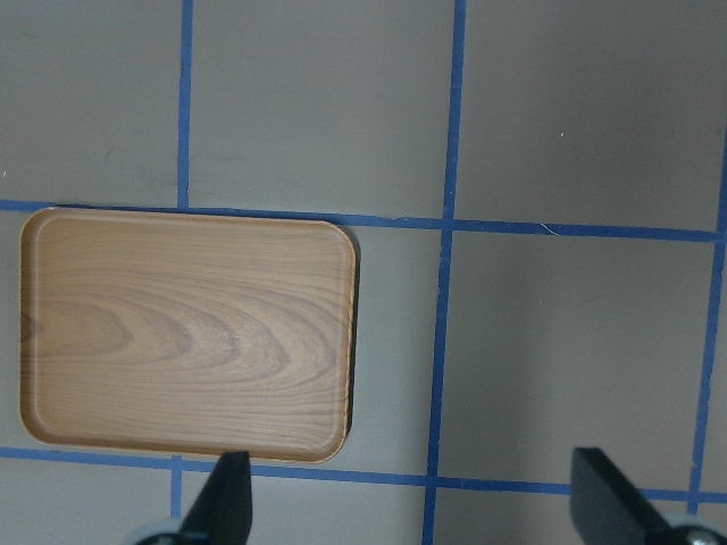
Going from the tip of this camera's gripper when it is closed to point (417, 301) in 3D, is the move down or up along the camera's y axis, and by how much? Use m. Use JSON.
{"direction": "up", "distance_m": 0.033}

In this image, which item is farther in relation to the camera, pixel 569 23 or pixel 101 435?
pixel 101 435

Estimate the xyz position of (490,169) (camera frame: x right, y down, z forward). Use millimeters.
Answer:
(111, -95, 476)

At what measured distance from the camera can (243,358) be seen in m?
0.49

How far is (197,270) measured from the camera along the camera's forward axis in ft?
1.61

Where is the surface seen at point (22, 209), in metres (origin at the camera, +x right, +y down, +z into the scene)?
(-0.324, -0.061, 0.494)

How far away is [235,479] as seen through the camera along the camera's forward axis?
0.436 feet

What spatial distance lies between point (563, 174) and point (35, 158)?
48.7cm

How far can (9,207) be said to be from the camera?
494mm

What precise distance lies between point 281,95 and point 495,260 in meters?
0.25

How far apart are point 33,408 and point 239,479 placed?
474 mm

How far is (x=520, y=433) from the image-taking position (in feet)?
1.61

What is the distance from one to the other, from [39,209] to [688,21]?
0.61 m

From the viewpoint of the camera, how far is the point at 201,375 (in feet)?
1.63

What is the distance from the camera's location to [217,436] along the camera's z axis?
501mm

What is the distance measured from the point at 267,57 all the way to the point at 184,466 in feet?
1.28

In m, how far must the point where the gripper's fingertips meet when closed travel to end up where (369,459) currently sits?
0.36

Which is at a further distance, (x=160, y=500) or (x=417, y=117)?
(x=160, y=500)

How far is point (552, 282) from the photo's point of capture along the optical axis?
1.576ft

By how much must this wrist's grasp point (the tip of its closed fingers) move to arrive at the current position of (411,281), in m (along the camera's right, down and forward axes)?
(0.029, -0.051, 0.325)

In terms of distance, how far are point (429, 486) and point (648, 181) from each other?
13.53 inches

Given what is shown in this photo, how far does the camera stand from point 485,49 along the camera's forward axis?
468mm

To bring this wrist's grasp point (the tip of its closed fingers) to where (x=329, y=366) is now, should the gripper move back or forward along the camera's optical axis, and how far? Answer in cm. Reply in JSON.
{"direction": "forward", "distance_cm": 33.1}

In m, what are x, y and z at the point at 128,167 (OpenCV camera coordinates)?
(-0.220, -0.099, 0.488)
